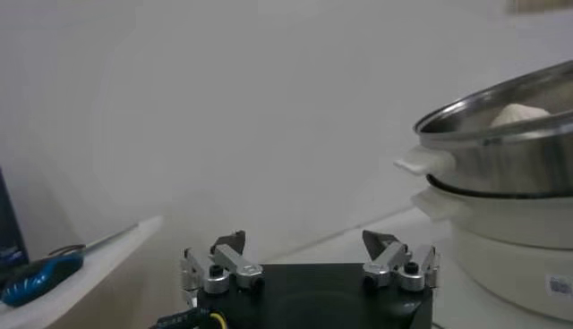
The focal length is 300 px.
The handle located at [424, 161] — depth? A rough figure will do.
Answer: 33 cm
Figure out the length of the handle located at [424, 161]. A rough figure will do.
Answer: 7 cm
